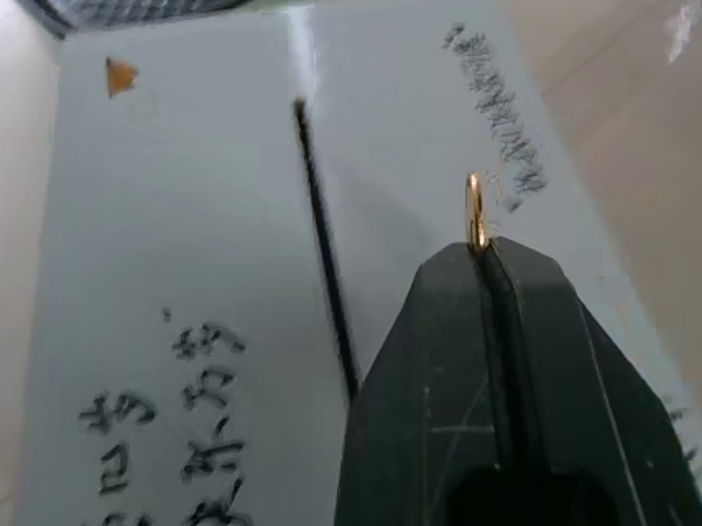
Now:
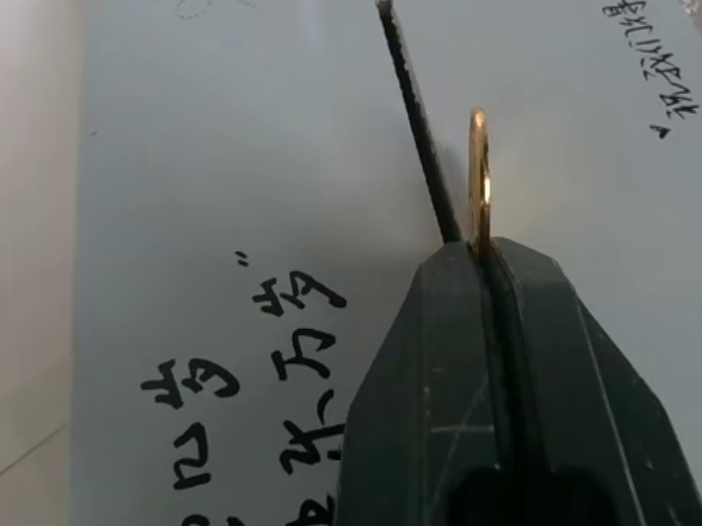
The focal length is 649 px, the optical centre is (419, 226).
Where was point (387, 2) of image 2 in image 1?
[301, 103]
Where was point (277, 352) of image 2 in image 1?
[187, 388]
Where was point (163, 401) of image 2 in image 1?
[95, 428]
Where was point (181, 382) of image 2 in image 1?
[111, 412]
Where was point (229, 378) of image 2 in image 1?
[149, 408]
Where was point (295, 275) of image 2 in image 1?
[207, 325]
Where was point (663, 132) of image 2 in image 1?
[514, 207]
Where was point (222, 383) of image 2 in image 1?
[143, 412]
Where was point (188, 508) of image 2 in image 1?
[108, 509]
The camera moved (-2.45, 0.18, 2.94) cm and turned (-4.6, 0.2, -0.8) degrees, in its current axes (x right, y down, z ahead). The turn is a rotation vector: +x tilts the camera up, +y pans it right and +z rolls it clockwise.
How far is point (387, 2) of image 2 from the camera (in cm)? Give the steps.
In image 1: (301, 103)
Lens distortion: small
With the camera's turn undone = (301, 103) rotated by (4.6, -0.2, 0.8) degrees = (299, 46)
Shift in x = 299 - 387 = -88 px
Pixels from centre = 299 - 419 = -120 px
Depth = (focal length * move right - pixels from centre * move ahead) / shift = (649 * (-2.45) - (-120) * 2.94) / (-88) = (-1590.05 - (-352.8)) / (-88) = -1237.25 / (-88) = 14.1 cm
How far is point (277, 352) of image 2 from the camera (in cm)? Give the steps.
In image 1: (187, 388)
Lens distortion: small
With the camera's turn undone = (187, 388) rotated by (4.6, -0.2, 0.8) degrees = (186, 331)
Shift in x = 186 - 277 = -91 px
Pixels from centre = 186 - 419 = -233 px
Depth = (focal length * move right - pixels from centre * move ahead) / shift = (649 * (-2.45) - (-233) * 2.94) / (-91) = (-1590.05 - (-685.02)) / (-91) = -905.03 / (-91) = 9.9 cm
